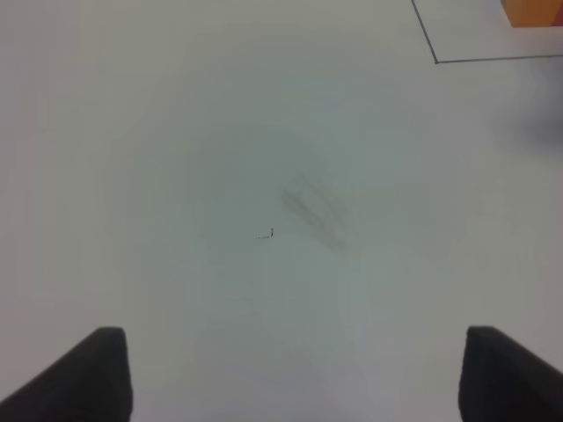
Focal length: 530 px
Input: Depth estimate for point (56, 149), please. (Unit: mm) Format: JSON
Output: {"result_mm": 358}
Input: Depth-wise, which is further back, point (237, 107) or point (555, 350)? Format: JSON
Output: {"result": "point (237, 107)"}
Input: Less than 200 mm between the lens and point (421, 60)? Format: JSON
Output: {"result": false}
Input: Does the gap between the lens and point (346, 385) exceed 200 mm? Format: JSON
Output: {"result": true}
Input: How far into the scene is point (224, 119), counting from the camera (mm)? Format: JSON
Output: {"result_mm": 372}
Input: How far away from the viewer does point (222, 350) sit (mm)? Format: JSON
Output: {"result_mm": 284}
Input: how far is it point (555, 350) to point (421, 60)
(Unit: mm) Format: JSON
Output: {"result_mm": 224}
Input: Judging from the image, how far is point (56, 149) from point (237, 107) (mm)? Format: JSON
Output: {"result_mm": 124}
